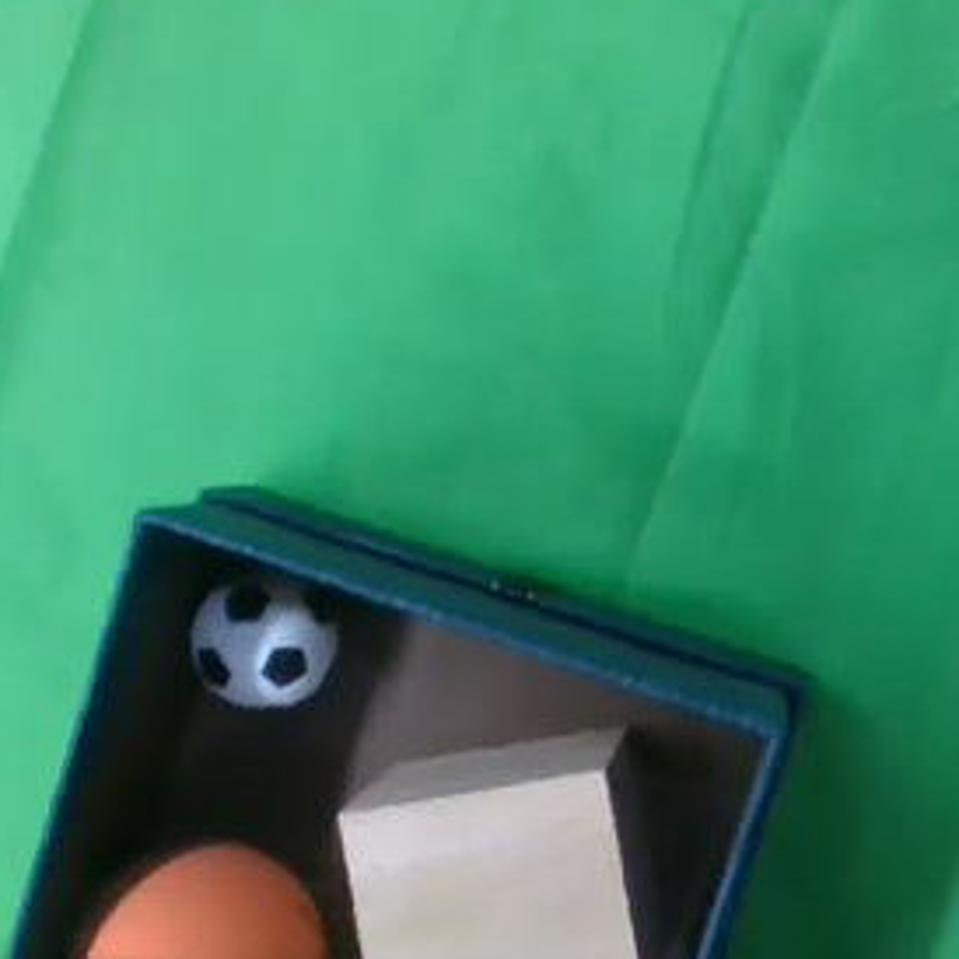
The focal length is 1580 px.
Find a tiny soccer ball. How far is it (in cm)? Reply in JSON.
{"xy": [264, 631], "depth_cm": 37.0}
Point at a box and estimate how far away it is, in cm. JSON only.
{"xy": [530, 687], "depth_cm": 40.2}
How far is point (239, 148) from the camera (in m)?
0.40
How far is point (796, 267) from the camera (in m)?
0.39
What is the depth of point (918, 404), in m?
0.39
